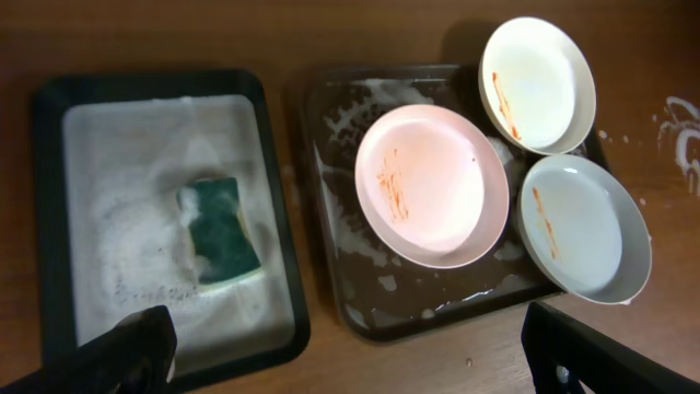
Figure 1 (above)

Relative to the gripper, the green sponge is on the left.
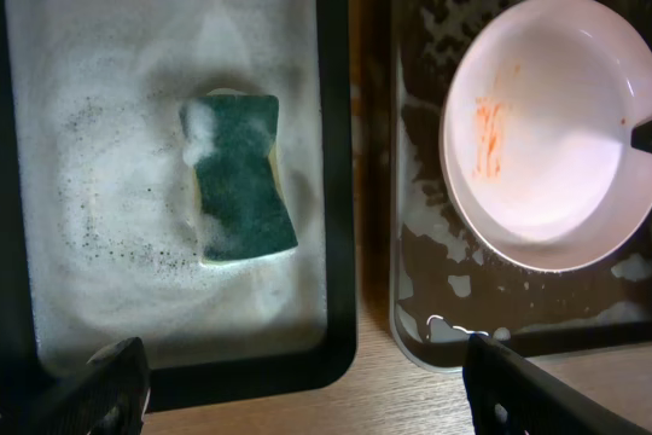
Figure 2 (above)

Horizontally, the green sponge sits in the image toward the left.
